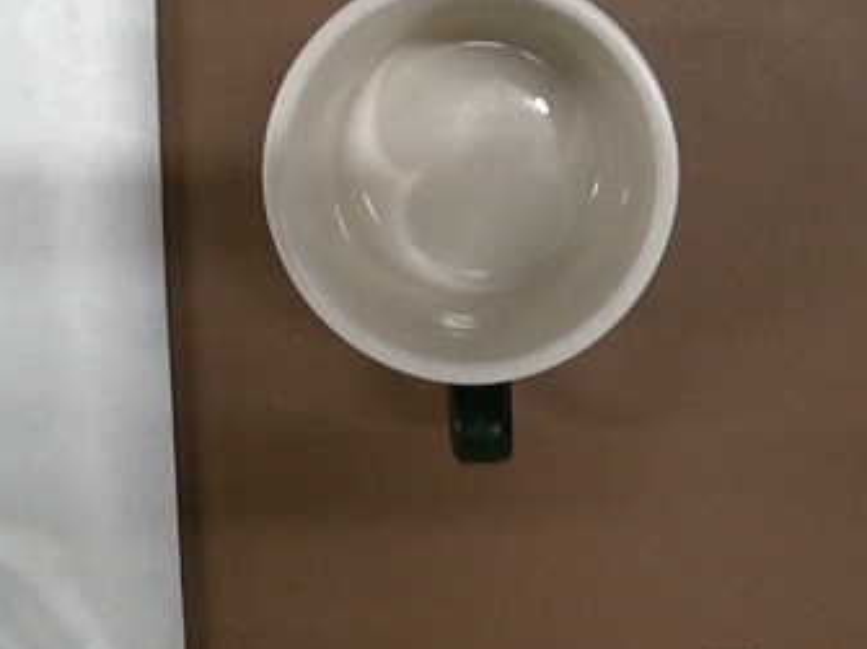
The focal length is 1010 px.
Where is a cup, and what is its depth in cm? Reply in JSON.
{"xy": [469, 164], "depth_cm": 30.9}
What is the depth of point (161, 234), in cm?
31.8
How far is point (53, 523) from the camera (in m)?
0.340
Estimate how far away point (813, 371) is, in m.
0.322
